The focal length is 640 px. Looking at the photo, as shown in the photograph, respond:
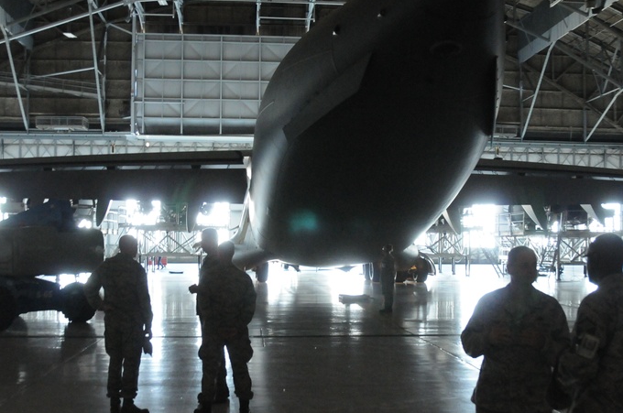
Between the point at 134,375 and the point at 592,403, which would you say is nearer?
the point at 592,403

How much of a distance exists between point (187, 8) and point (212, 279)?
35435 millimetres

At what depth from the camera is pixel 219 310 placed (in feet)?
17.6

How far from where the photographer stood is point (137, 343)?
5.52 m

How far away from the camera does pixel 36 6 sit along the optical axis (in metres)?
31.2

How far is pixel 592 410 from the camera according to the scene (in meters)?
2.72

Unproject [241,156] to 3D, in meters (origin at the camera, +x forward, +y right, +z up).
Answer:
(11.69, -1.26, 0.90)

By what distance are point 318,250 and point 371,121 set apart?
157 inches

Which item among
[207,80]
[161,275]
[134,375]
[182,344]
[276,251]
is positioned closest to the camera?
[134,375]

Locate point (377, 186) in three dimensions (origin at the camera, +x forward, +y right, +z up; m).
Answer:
(7.45, 0.76, 0.23)

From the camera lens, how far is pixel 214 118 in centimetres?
3589

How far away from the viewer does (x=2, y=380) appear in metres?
6.97

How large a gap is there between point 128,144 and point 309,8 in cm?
1429

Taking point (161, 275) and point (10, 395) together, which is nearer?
point (10, 395)

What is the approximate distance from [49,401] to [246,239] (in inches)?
324

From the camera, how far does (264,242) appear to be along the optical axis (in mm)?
11395

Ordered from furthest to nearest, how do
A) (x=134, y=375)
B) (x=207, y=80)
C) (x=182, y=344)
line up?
1. (x=207, y=80)
2. (x=182, y=344)
3. (x=134, y=375)

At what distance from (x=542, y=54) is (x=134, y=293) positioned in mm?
38318

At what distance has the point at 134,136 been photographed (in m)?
36.5

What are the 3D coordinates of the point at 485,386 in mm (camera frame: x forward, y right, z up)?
(3193, 882, -917)

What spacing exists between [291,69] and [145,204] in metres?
7.93

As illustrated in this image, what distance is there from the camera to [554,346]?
125 inches

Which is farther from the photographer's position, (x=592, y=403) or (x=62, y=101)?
(x=62, y=101)
